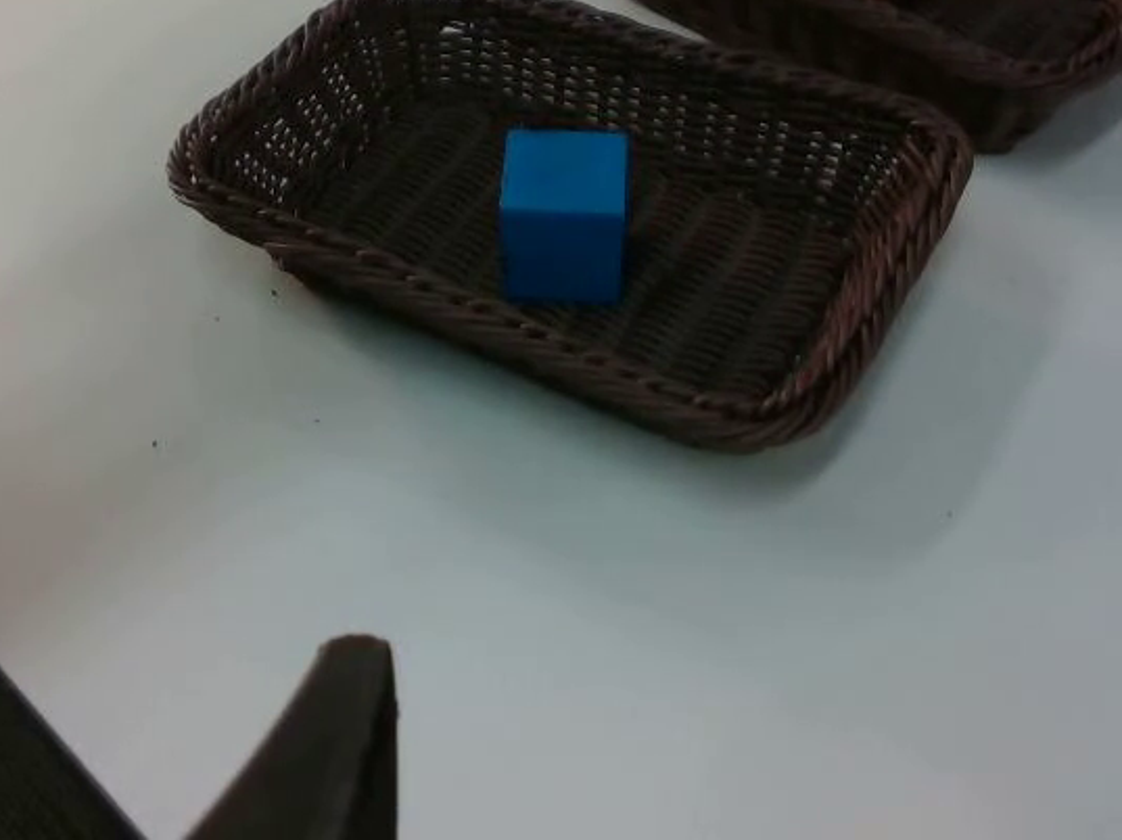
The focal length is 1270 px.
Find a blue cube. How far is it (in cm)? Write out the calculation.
Position in the image: (565, 216)
Edge pixels: (560, 301), (566, 130)
Size in the image = √((566 - 560)² + (301 - 130)²) = 171 px
Real size ≈ 6.9 cm
Distance from the camera = focal length × real size / size in the image = 1270 × 6.9 / 171 = 51.2 cm
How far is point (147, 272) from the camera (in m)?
0.572
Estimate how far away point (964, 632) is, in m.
0.431
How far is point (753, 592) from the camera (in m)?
0.445
